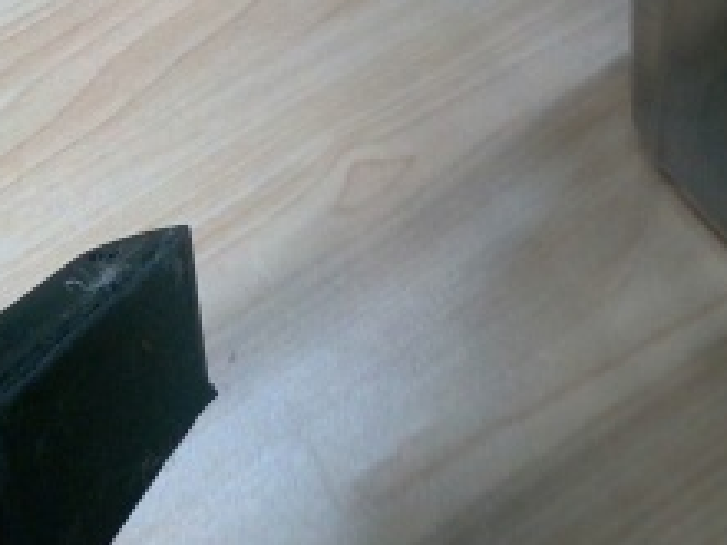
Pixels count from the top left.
<question>Camera distance of point (262, 199) in cm?</question>
<answer>Around 17.1 cm</answer>
<question>Can you tell how far point (708, 516) is from the camera in cm?</question>
<answer>Around 12.4 cm</answer>
<question>In three-dimensional space, how far apart are point (318, 351) and point (137, 394) in cm?</question>
<answer>Around 7.4 cm</answer>
<question>In this picture, how far from the camera is point (137, 394) in cm?</question>
<answer>Around 8.0 cm</answer>
<question>How far are point (262, 199) and point (708, 516) from each other in cm?</question>
<answer>Around 11.5 cm</answer>
<question>I need the actual distance from point (166, 8) to point (279, 437), not the on-screen one. I need it in cm.</question>
<answer>Around 12.4 cm</answer>
